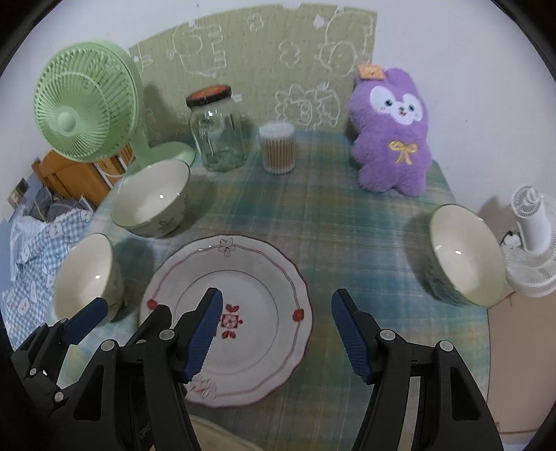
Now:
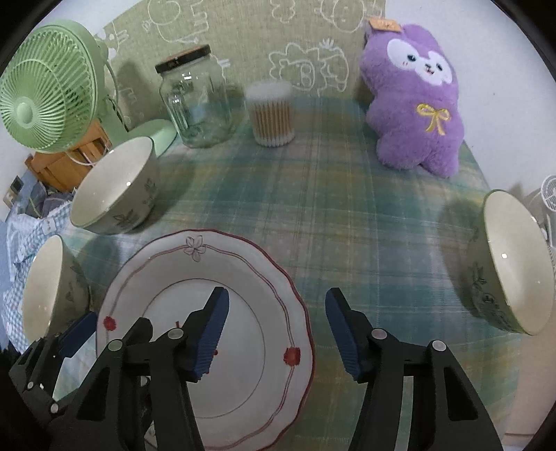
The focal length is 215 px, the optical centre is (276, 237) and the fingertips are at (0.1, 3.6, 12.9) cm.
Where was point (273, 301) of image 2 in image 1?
[284, 281]
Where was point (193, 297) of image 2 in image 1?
[222, 283]
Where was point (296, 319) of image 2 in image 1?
[300, 291]
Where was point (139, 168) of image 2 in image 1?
[182, 185]
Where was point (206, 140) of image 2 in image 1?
[224, 165]
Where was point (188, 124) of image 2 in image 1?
[213, 153]
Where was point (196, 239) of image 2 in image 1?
[228, 240]
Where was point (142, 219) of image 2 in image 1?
[176, 227]
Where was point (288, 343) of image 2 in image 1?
[296, 307]
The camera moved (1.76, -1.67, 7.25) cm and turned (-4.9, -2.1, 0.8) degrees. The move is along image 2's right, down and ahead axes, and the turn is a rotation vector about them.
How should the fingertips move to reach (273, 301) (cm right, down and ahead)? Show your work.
In image 1: (284, 281)
Lens distortion: small
Without the rotation = (284, 281) rotated by (4.9, 2.1, -0.8) degrees = (292, 262)
Disparity in y = 262 − 301 = -39 px
Pixels from centre = 262 − 237 = 25 px
Depth = (focal length × move down − pixels from centre × move ahead) / disparity = (215 × (-1.67) − 25 × 7.25) / (-39) = (-359.05 − 181.25) / (-39) = -540.3 / (-39) = 13.9 cm
Right of the camera = (x − centre x) × depth / focal length = (273 − 276) × 13.9 / 215 = -0.2 cm
Down from the camera = (y − centre y) × depth / focal length = (301 − 237) × 13.9 / 215 = 4.1 cm
From the fingertips = (right, down, depth) − fingertips = (-0.2, 4.1, 13.9) − (0.1, 3.6, 12.9) = (-0.3, 0.5, 1.0) cm
Between the fingers? maybe
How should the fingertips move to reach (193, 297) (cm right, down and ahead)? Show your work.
In image 1: (222, 283)
Lens distortion: too large to triangulate
Estimated depth ≈ 15.7 cm
Right of the camera ≈ -6.7 cm
Down from the camera ≈ 4.8 cm
From the fingertips = (right, down, depth) − fingertips = (-6.7, 4.8, 15.7) − (0.1, 3.6, 12.9) = (-6.8, 1.2, 2.8) cm
Between the fingers? no
